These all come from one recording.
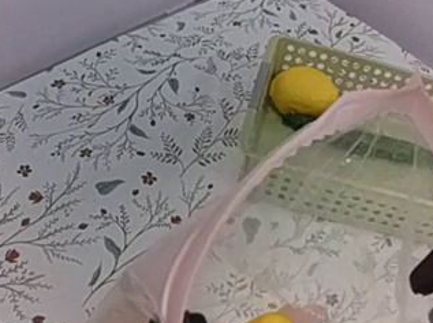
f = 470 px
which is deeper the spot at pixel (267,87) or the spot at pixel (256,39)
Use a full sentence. Of the spot at pixel (267,87) and the spot at pixel (256,39), the camera is farther from the spot at pixel (256,39).
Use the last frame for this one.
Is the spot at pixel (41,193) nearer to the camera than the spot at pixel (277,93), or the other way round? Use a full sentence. When the spot at pixel (277,93) and the spot at pixel (41,193) are compared by distance to the camera, the closer is the spot at pixel (41,193).
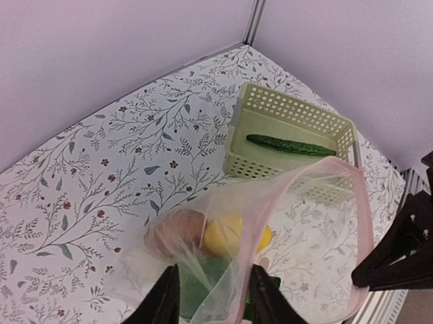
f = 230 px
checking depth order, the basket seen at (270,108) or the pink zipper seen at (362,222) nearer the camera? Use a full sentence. Of the basket seen at (270,108) and the pink zipper seen at (362,222), nearest the camera position is the pink zipper.
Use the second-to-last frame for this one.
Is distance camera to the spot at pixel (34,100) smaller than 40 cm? No.
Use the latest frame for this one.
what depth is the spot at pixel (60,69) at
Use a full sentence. The distance from the camera to the spot at pixel (60,69) is 36.1 cm.
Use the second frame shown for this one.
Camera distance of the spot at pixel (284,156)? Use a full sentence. The distance from the camera to the spot at pixel (284,156) is 50.4 cm.
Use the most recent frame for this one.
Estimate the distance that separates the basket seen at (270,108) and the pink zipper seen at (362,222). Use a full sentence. distance from the basket seen at (270,108) to the pink zipper seen at (362,222) is roughly 40.3 cm
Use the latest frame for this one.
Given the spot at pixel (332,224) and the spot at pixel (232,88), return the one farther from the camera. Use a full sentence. Ranking the spot at pixel (332,224) and the spot at pixel (232,88) by depth, the farther comes out as the spot at pixel (232,88).
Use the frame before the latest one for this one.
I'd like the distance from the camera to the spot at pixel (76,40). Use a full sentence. The distance from the camera to the spot at pixel (76,40) is 63.3 cm.
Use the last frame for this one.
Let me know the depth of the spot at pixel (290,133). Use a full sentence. Judging by eye, the spot at pixel (290,133) is 54.4 cm from the camera.
